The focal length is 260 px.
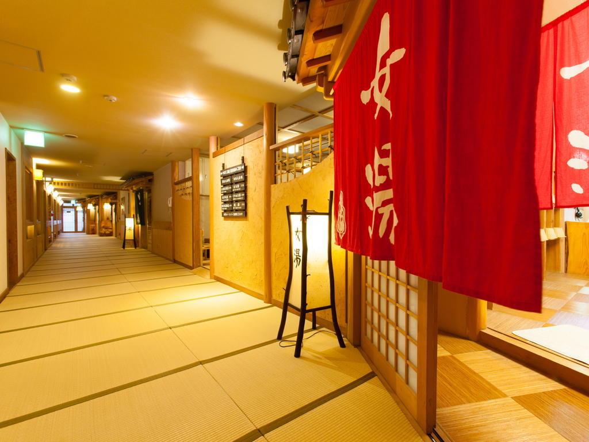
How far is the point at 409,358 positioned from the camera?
5.60 feet

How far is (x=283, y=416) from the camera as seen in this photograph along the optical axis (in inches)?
63.5

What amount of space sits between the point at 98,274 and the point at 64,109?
3466 mm

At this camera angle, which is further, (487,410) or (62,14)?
(62,14)

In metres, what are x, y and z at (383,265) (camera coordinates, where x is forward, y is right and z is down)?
(2.12, 0.72, 0.35)

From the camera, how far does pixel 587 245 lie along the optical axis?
4789mm

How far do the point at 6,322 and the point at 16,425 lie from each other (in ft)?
7.51

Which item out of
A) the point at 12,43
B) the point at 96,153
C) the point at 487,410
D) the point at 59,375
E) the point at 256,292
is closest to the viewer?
the point at 487,410

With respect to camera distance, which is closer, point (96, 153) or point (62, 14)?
point (62, 14)

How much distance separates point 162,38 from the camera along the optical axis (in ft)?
8.01

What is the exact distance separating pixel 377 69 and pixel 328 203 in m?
1.51

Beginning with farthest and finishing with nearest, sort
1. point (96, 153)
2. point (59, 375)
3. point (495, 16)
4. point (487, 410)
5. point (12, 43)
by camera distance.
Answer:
point (96, 153)
point (12, 43)
point (59, 375)
point (487, 410)
point (495, 16)

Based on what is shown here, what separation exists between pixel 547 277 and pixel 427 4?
19.1 ft

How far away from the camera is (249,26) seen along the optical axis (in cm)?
234

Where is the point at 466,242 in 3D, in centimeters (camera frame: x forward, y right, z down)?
(86, 56, 7)

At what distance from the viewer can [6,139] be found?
14.5 feet

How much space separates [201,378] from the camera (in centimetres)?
199

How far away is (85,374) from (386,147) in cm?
269

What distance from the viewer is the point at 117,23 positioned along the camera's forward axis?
7.38 feet

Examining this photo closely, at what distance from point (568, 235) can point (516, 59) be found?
6289 millimetres

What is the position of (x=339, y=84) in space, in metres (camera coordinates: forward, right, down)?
(2.21, 0.38, -1.14)

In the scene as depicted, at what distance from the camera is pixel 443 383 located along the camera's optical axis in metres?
1.94
